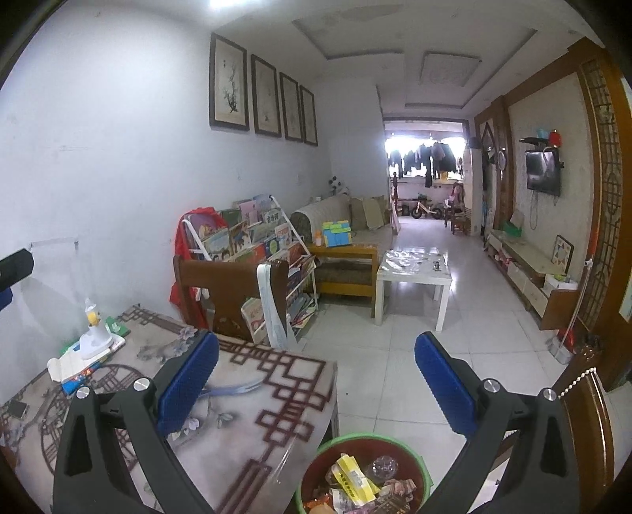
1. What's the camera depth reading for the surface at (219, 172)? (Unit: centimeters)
136 cm.
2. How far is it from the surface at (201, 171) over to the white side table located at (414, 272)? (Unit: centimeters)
155 cm.
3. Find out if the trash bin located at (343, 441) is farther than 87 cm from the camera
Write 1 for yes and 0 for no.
0
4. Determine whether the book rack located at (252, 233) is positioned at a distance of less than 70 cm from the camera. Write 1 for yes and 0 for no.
0
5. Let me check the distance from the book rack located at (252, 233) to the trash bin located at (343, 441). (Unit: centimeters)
134 cm.
